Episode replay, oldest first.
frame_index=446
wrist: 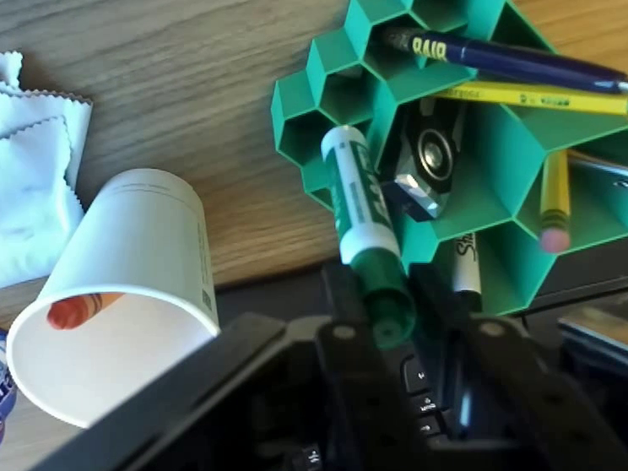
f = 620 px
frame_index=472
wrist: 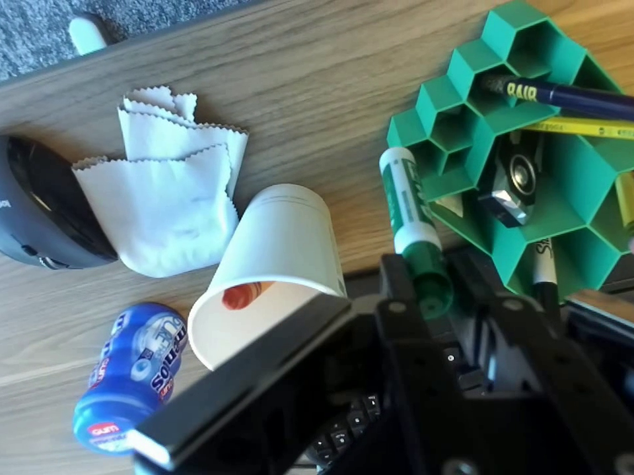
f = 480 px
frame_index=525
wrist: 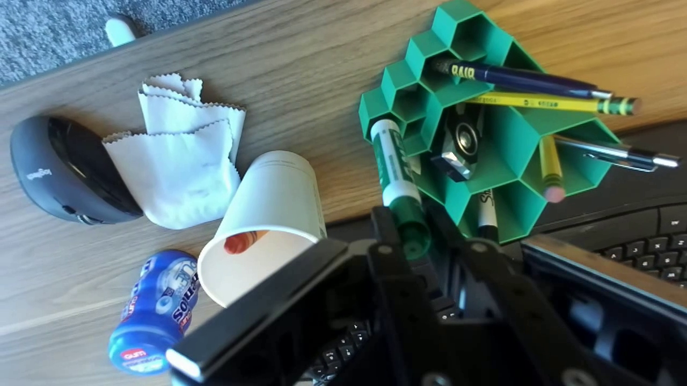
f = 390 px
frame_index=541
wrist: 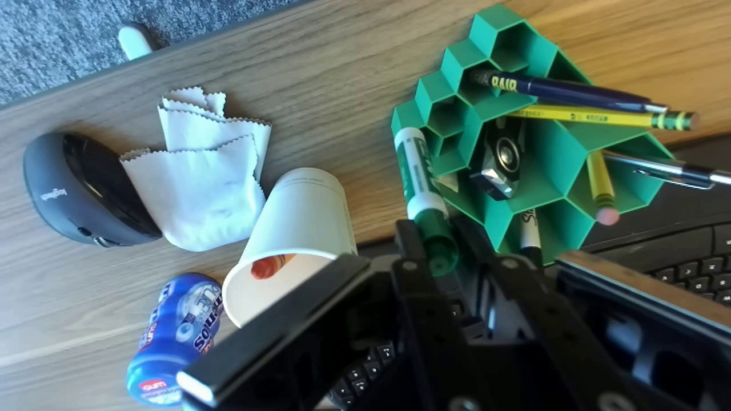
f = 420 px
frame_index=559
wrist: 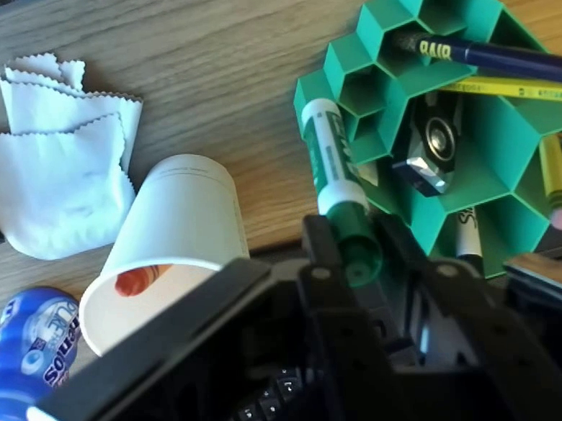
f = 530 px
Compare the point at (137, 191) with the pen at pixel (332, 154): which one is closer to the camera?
the pen at pixel (332, 154)

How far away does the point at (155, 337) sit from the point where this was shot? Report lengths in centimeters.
10.0 cm

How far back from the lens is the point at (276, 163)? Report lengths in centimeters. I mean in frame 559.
31.9 cm

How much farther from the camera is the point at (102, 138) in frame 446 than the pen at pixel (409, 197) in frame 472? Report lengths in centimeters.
10.6 cm

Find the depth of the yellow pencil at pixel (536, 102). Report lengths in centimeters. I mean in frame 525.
19.4 cm

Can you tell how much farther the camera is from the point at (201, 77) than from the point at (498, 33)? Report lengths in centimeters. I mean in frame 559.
5.2 cm

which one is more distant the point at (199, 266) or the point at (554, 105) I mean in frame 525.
the point at (199, 266)

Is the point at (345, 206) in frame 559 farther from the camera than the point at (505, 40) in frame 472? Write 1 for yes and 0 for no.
0

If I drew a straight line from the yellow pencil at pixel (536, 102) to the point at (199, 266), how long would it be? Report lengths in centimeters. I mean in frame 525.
20.8 cm

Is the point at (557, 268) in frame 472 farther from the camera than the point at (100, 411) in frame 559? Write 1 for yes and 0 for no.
1

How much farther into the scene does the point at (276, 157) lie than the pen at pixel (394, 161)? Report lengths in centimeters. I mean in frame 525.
10.6 cm

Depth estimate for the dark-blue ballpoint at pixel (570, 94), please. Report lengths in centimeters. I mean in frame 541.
19.7 cm

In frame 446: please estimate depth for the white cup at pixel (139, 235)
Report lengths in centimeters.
25.1 cm

